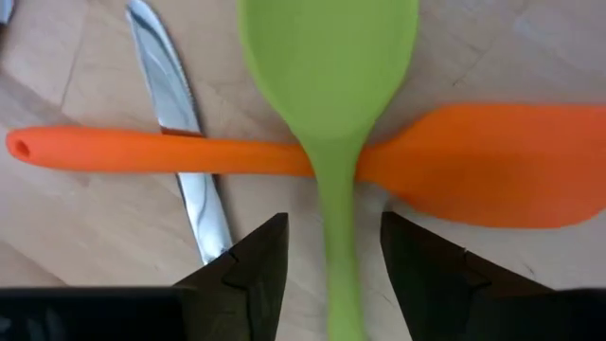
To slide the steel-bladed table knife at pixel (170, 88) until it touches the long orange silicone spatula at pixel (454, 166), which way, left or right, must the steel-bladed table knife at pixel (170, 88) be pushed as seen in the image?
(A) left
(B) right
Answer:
B
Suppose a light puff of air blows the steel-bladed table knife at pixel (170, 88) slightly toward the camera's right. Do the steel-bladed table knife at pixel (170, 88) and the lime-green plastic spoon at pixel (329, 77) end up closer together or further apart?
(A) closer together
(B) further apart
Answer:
A
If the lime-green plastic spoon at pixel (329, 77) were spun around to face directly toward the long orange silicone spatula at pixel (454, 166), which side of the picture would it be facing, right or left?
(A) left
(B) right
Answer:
B
